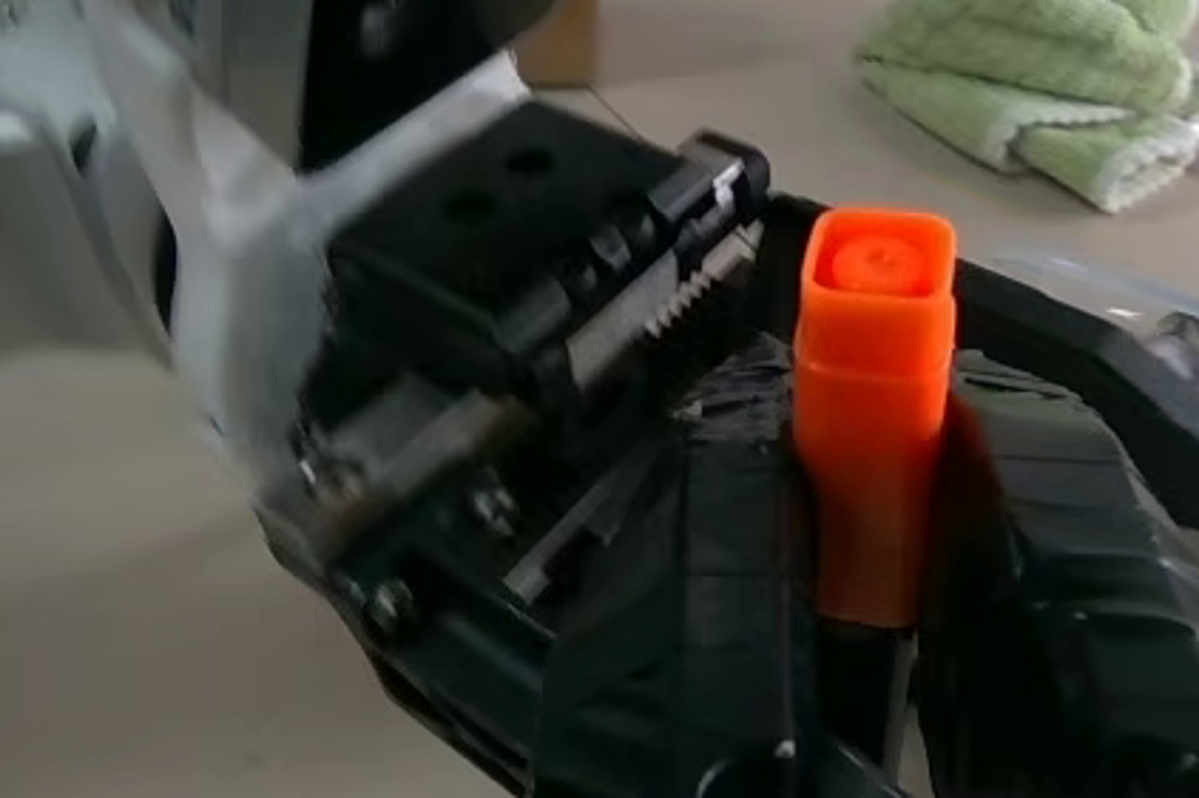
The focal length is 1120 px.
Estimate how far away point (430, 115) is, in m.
0.14
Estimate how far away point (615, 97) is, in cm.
48.3
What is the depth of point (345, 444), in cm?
12.9
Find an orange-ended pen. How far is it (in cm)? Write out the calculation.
Location: (867, 418)
Edge pixels: (844, 621), (889, 212)
Span in the image = √((889 - 844)² + (621 - 212)²) = 411 px
Real span ≈ 3.0 cm
Depth = focal length × real span / span in the image = 1120 × 3.0 / 411 = 8.2 cm
